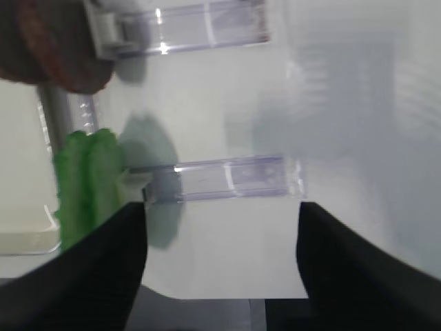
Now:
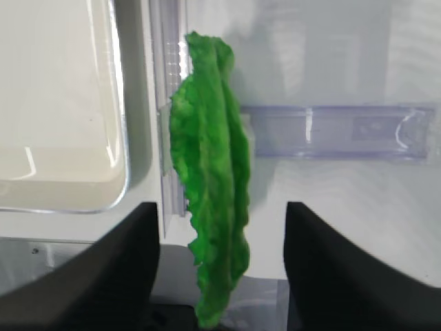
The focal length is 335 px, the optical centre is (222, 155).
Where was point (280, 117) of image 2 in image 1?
[175, 172]
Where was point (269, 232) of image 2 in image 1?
[183, 262]
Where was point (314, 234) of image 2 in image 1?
on the gripper
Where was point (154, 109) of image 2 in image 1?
hidden
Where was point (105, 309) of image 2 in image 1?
on the gripper
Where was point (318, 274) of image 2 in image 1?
on the gripper
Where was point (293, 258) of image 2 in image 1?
on the gripper
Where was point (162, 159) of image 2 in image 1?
hidden
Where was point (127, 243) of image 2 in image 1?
on the gripper
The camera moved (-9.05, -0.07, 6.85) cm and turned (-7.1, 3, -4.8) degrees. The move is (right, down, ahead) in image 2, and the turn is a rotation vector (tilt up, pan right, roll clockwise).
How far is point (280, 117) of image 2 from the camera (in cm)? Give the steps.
In image 1: (175, 172)
Lens distortion: small
Without the rotation = (175, 172) rotated by (7.1, -3, 4.8) degrees = (157, 126)
Disparity in x = 157 - 280 = -123 px
Pixels from centre = 157 - 222 = -65 px
Depth = (focal length × move right - pixels from centre × move ahead) / disparity = (335 × (-9.05) - (-65) × 6.85) / (-123) = (-3031.75 - (-445.25)) / (-123) = -2586.5 / (-123) = 21.0 cm
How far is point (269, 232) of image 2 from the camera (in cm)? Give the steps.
In image 1: (183, 262)
Lens distortion: small
Without the rotation = (183, 262) rotated by (7.1, -3, 4.8) degrees = (160, 214)
Disparity in x = 160 - 269 = -109 px
Pixels from centre = 160 - 222 = -62 px
Depth = (focal length × move right - pixels from centre × move ahead) / disparity = (335 × (-9.05) - (-62) × 6.85) / (-109) = (-3031.75 - (-424.7)) / (-109) = -2607.05 / (-109) = 23.9 cm
